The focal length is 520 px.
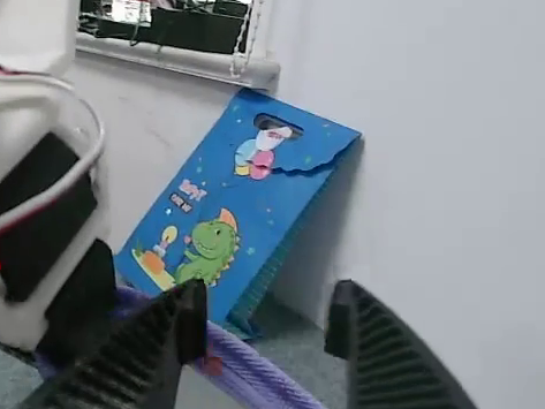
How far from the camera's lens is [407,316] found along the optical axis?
0.505m

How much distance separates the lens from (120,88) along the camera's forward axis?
896 millimetres

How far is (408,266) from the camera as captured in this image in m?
0.503

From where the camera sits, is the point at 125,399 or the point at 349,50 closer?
the point at 125,399

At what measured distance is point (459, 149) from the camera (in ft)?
1.524

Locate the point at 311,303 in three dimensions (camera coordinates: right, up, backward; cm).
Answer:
(4.4, -11.1, -58.9)

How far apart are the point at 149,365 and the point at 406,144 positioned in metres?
0.440

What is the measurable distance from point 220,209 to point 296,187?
93 mm

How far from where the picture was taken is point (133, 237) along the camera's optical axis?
24.43 inches

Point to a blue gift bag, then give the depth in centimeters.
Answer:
(241,213), 54.4 centimeters

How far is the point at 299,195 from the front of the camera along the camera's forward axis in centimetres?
52.0

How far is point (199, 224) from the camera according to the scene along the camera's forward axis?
22.50 inches

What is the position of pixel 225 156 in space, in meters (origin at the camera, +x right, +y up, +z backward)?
(-0.056, 0.057, -0.607)

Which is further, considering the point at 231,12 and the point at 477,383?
the point at 231,12

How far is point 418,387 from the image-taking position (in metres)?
0.090

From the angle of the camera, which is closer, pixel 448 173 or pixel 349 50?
pixel 448 173

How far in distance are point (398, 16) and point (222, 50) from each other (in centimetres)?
26.9

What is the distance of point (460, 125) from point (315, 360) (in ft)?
0.852
